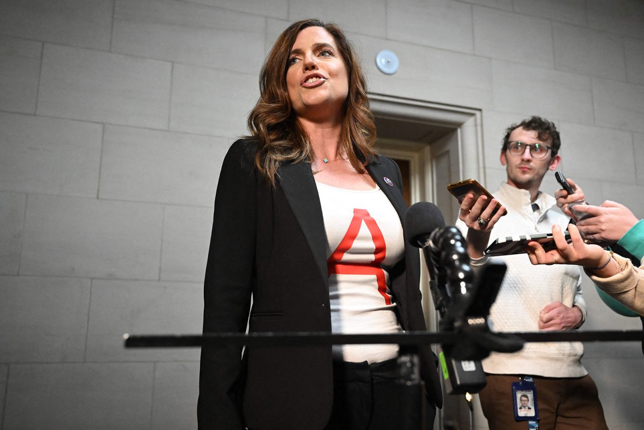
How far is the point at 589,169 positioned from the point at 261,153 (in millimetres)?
3193

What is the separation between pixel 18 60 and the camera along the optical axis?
2.83 m

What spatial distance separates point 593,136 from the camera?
4027mm

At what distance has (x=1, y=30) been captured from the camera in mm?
2836

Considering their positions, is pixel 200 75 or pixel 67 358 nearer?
pixel 67 358

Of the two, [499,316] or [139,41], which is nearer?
[499,316]

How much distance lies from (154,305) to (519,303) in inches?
66.8

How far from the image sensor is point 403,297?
4.66 feet

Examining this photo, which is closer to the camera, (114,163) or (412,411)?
(412,411)

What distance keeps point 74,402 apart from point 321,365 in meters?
1.90

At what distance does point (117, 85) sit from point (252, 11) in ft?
2.94

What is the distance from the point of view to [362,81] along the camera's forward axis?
177cm

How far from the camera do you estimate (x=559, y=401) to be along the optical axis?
7.51 feet

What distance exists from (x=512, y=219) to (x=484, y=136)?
1221 mm

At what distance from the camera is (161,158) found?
2.97m

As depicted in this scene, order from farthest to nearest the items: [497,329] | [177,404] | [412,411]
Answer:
[177,404] > [497,329] > [412,411]

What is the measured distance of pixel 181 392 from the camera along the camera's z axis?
2785mm

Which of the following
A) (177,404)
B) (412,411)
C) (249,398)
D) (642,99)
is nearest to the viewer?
(412,411)

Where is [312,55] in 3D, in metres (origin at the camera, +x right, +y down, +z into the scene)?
(-0.03, -0.46, 1.66)

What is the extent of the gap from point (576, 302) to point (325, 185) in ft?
5.50

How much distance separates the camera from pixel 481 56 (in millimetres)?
3859

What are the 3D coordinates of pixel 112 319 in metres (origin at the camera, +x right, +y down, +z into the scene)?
(-0.99, 0.49, 2.74)

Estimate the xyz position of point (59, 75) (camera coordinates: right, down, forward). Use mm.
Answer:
(-1309, -695, 2877)
